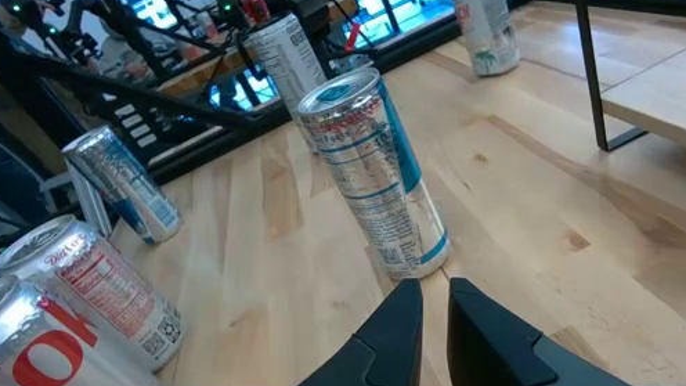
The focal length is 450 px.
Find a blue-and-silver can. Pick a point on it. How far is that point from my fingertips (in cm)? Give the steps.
Where the fingertips would meet: pixel (441, 304), depth ≈ 10.9 cm
Blue-and-silver can: pixel (97, 152), depth ≈ 47.5 cm
Ahead = object depth − fingertip depth = 47.5 − 10.9 = 36.6 cm
Right of the fingertips ≈ -32.9 cm
Down from the fingertips ≈ -9.8 cm
Straight-line distance = √(ahead² + right² + down²) = √(36.6² + (-32.9)² + (-9.8)²) = 50.2 cm
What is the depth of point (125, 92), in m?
0.705
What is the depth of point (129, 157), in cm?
50.4
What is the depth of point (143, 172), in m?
0.517
